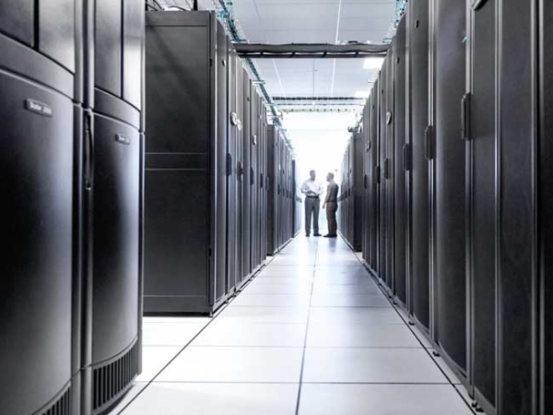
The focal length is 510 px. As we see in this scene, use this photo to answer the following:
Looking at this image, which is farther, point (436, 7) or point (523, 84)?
point (436, 7)

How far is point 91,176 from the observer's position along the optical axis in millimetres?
1360

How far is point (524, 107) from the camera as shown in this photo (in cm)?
104

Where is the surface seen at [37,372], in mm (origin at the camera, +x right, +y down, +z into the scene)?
(-497, 343, 1097)

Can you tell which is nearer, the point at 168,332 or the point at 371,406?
the point at 371,406

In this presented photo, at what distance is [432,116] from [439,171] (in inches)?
10.4

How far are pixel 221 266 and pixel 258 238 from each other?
1.92 meters

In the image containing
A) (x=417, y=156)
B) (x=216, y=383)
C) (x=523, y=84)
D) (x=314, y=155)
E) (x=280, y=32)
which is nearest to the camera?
(x=523, y=84)

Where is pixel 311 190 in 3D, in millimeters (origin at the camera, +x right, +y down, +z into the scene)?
(750, -358, 10677)

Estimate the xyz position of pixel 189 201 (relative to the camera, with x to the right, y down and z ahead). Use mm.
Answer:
(-471, -33, 2808)

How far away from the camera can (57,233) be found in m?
1.19

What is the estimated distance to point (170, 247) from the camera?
2.80m

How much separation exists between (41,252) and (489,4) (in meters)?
1.23

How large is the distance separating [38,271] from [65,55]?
486 mm

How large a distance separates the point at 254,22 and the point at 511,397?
669cm

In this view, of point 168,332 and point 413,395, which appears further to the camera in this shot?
point 168,332

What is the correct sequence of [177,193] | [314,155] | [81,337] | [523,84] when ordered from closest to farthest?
1. [523,84]
2. [81,337]
3. [177,193]
4. [314,155]

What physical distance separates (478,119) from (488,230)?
321mm

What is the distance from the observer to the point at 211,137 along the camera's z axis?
281 centimetres

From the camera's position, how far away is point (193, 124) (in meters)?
2.80

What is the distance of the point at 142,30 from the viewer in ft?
5.82

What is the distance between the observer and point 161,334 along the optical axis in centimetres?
240

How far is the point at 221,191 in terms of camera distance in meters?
3.04
